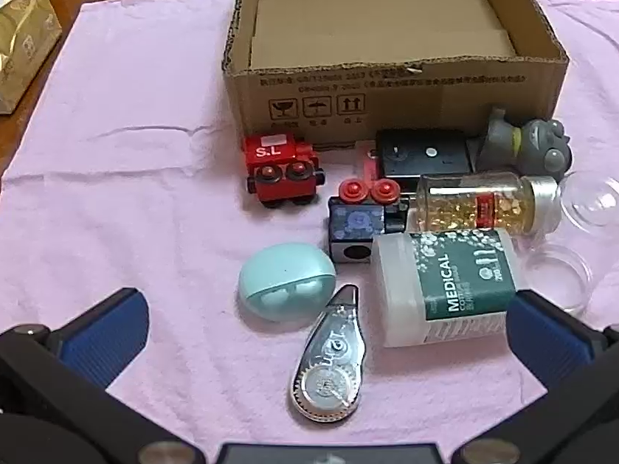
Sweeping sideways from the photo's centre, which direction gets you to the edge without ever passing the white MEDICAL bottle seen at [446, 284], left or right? left
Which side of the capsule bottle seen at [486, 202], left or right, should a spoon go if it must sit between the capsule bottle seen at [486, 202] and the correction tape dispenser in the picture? left
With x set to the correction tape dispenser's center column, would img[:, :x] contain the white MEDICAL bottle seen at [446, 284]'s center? no
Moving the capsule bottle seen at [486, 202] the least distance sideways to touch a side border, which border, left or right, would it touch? right
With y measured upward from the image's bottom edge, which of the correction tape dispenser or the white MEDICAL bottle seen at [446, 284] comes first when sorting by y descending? the white MEDICAL bottle
